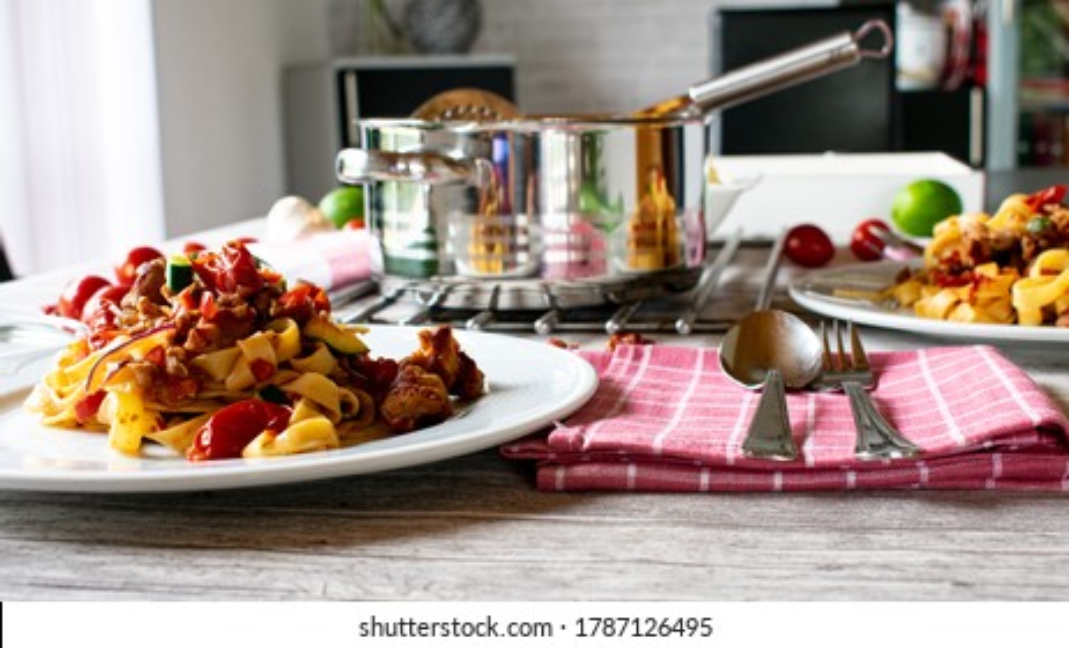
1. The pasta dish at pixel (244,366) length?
6.9 inches
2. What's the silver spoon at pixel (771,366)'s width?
1.8 inches
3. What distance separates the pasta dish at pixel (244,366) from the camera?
37.5 inches
